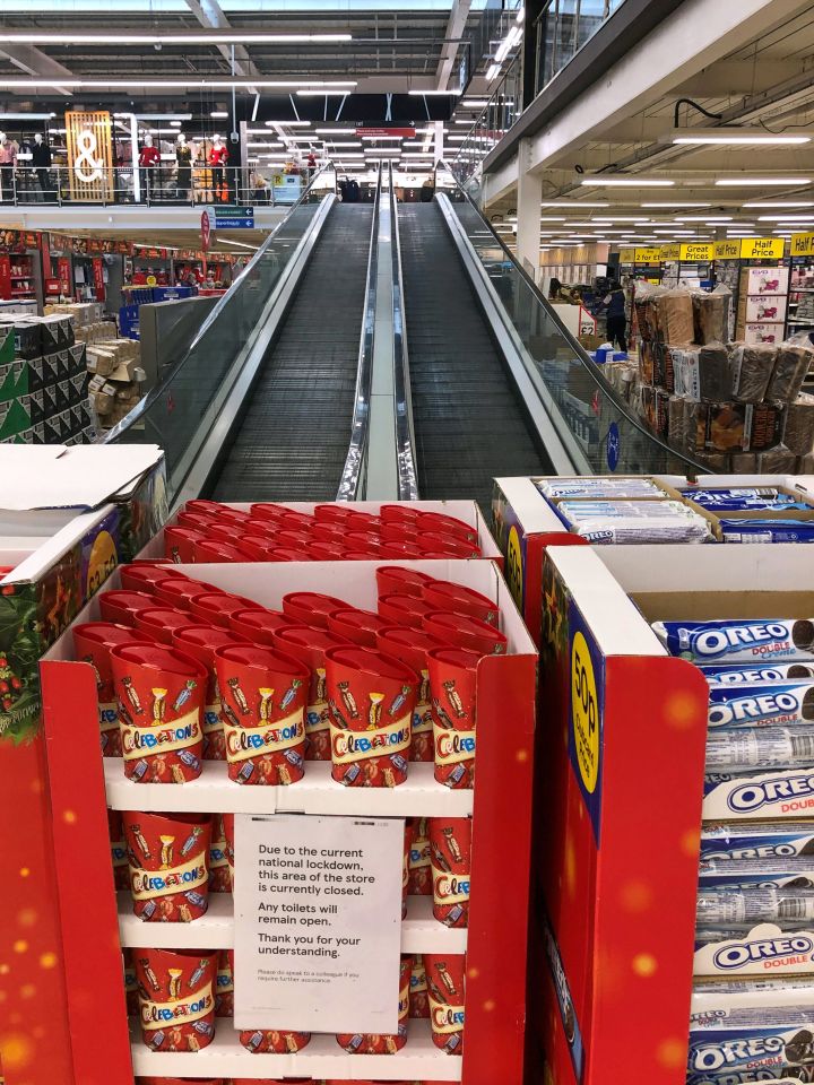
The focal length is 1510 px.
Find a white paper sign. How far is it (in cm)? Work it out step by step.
Pixel: (318, 922)
Opposite edges: (313, 816), (318, 1031)
Size in the image = √((318 - 313)² + (1031 - 816)²) = 215 px
Actual size ≈ 27.5 cm
Depth = focal length · actual size / size in the image = 1510 · 27.5 / 215 = 193.1 cm
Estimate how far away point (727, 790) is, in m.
1.886
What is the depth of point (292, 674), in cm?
191.5
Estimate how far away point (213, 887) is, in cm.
195.6
